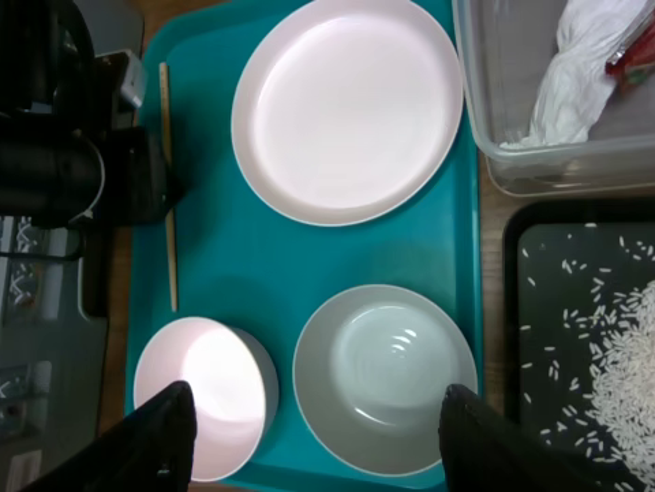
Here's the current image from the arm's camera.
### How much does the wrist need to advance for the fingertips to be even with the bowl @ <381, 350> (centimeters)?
19.0

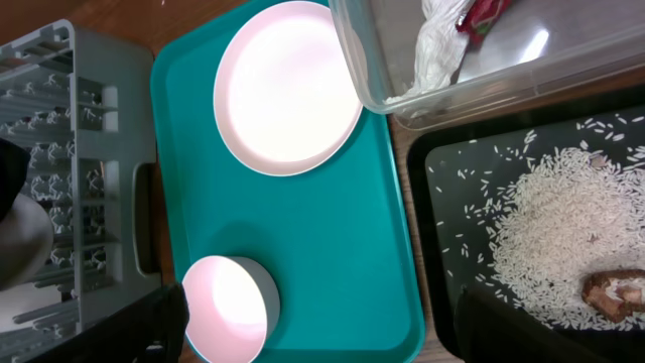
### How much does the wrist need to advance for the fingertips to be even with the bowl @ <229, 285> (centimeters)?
22.8

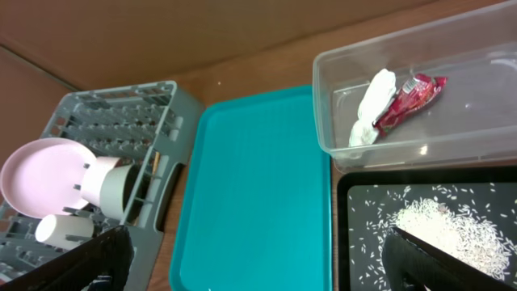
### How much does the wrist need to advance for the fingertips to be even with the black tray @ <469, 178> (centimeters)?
23.7

